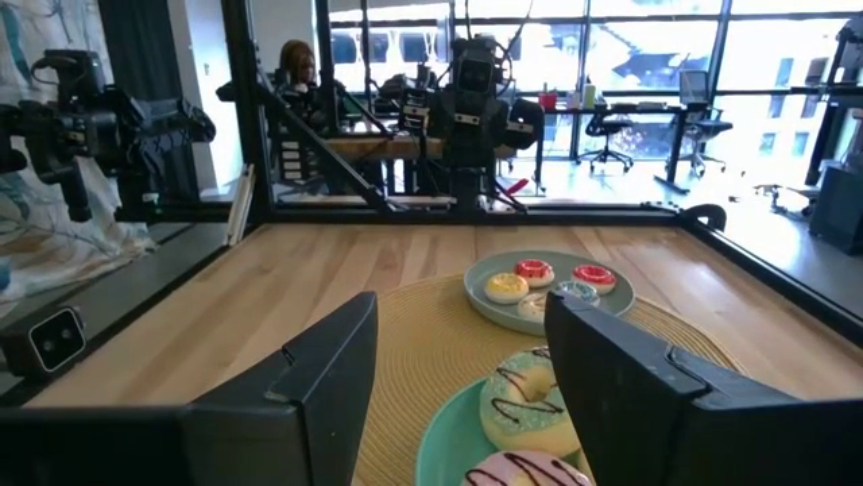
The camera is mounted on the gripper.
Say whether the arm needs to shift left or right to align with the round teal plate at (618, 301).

From what I can see, right.

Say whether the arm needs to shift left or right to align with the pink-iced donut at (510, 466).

From what I can see, right.

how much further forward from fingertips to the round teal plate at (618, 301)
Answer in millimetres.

319 millimetres ahead.

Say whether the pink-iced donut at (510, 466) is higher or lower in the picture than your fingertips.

The pink-iced donut at (510, 466) is lower in the picture.

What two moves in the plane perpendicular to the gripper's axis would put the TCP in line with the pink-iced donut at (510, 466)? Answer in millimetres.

Move 35 millimetres right and 147 millimetres down.

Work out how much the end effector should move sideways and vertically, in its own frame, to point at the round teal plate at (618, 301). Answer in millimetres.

It's 191 millimetres right and 168 millimetres down.

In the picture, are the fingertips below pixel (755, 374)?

No.

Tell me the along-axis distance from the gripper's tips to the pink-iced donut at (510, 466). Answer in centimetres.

8.8 centimetres along the approach axis.

